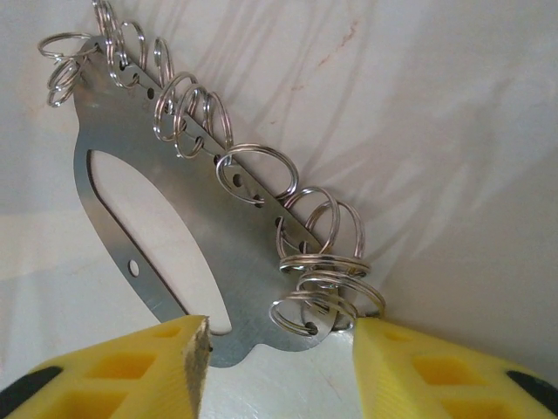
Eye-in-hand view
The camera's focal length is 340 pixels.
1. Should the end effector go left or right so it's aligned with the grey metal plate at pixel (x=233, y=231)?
Left.
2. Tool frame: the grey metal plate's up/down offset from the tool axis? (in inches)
Up: 0.6 inches.
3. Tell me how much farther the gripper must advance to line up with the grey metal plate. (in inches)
1.1 inches.
